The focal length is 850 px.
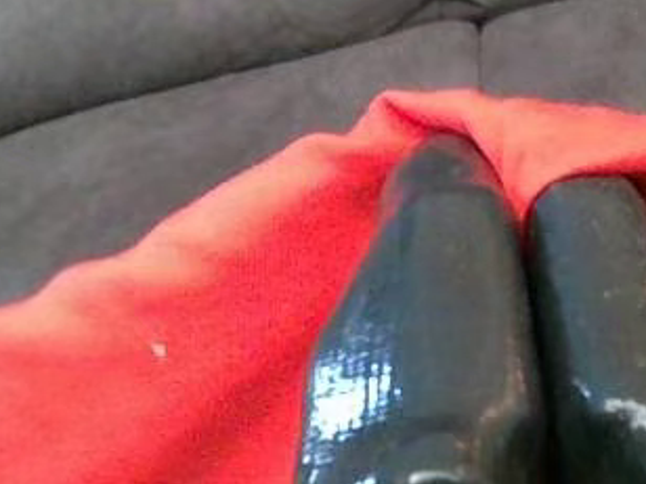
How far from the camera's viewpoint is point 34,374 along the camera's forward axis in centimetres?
11.4

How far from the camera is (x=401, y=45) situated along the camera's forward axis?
61.7 cm

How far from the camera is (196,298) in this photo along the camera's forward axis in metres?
0.11

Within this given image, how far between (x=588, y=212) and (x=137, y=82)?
64.0cm

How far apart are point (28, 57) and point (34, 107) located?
0.04 m

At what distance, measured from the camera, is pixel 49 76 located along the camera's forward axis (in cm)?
68.0

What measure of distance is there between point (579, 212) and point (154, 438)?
6.6 cm

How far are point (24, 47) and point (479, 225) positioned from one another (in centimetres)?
66.9

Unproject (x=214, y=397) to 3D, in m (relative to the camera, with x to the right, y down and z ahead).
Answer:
(-0.013, 0.020, 0.110)

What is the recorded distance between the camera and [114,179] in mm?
596

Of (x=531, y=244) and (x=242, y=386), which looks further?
(x=242, y=386)

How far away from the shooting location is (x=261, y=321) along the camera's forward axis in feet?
0.35

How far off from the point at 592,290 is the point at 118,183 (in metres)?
0.55

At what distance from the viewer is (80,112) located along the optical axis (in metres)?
0.69

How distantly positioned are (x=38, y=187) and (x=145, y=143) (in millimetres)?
84

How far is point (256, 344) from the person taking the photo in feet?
0.35

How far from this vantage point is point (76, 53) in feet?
2.19

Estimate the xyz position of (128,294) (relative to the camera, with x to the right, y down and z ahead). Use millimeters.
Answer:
(-25, 7, 111)

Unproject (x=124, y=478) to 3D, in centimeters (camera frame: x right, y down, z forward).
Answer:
(-2.4, 3.0, 10.9)

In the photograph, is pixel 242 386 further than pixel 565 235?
Yes
